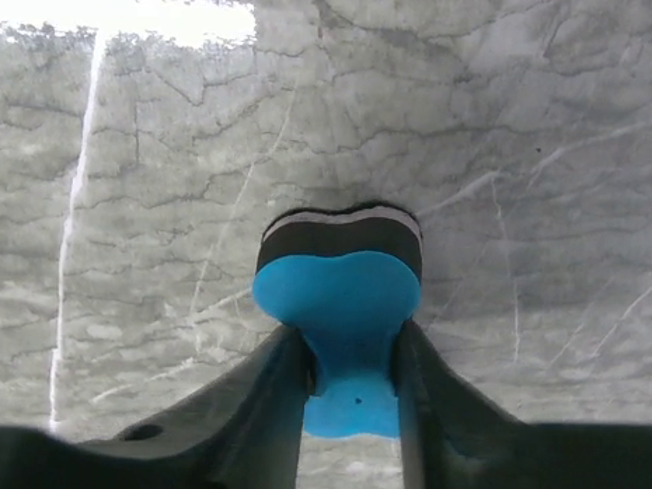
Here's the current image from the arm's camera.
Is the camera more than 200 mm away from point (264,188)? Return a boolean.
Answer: False
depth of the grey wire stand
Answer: Not visible
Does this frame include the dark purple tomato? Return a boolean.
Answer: False
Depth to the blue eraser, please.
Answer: Roughly 125 mm
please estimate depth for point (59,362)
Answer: Roughly 176 mm
